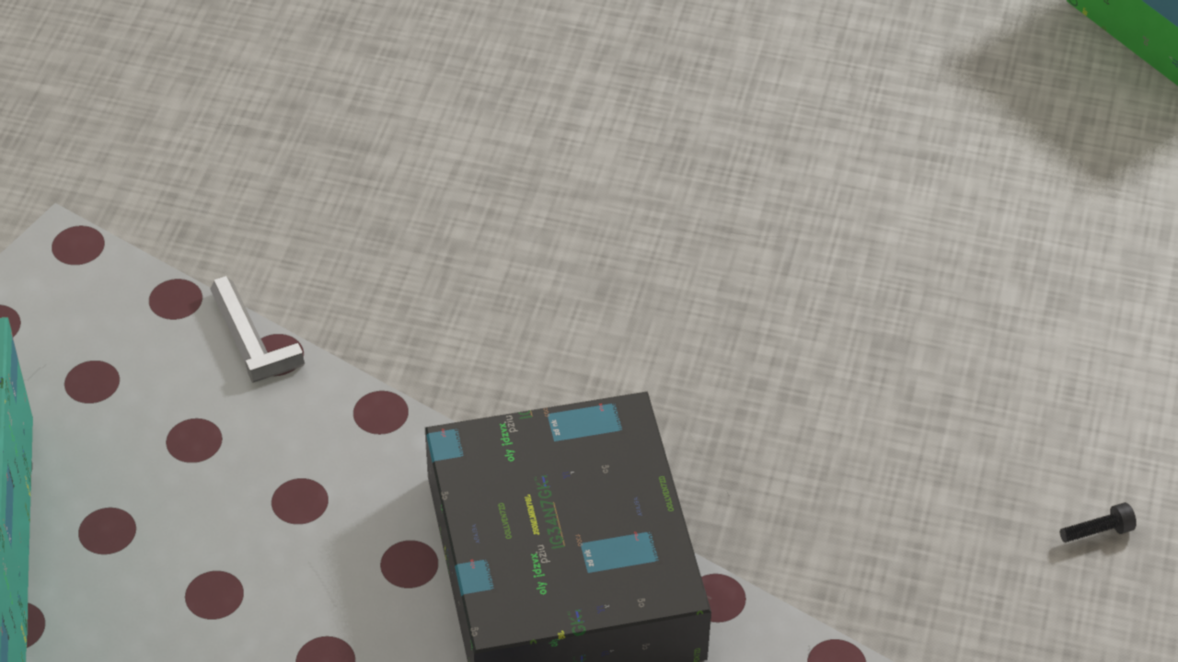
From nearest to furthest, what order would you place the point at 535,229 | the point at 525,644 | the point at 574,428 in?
the point at 525,644, the point at 574,428, the point at 535,229

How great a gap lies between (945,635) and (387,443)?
191mm

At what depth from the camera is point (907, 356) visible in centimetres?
88.7

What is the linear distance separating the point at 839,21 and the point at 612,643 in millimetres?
304

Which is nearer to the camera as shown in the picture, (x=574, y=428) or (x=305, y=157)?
(x=574, y=428)

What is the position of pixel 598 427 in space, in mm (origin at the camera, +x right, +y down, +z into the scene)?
(3, 30, 830)

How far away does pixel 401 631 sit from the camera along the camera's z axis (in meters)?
0.81

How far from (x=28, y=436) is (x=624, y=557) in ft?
0.66

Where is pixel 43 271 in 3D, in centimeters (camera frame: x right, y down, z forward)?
(-18.8, -2.0, 90.6)

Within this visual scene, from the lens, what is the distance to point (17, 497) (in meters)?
0.81

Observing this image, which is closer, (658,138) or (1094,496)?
(1094,496)

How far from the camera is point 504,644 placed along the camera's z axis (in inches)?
30.64

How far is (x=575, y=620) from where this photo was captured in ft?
2.57

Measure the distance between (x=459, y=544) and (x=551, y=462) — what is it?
42 mm

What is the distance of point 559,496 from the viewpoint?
81.3 centimetres

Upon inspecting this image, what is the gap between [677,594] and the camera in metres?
0.79

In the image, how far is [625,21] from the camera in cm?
98.9
